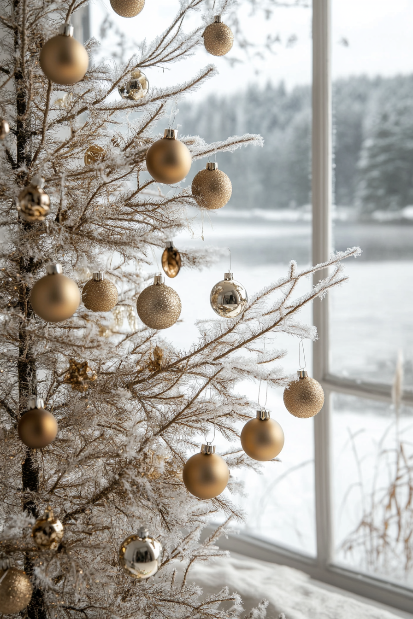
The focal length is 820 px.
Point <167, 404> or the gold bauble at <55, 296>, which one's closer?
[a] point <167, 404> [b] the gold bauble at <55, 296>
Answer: [b]
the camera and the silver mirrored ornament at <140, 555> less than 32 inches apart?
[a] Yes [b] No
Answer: [b]
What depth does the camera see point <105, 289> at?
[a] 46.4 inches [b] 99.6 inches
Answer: [a]
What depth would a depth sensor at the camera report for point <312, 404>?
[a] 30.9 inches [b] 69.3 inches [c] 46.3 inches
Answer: [c]
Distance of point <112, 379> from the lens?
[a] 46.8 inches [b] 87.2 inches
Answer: [a]
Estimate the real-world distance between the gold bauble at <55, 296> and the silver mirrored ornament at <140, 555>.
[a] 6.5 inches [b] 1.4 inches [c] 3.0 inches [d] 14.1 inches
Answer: [d]
